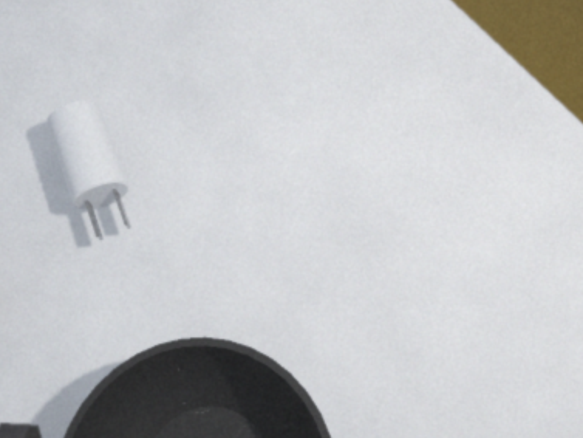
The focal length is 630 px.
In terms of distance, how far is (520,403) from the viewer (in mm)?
259

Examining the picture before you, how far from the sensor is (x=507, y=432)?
256mm

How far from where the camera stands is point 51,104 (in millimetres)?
298

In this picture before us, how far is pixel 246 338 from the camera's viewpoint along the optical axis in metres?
0.266

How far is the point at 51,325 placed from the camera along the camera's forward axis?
0.880ft

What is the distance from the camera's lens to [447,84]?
0.299 m

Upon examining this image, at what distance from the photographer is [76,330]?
0.268 meters

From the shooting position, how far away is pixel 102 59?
305 millimetres

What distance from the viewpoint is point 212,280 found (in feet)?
0.896
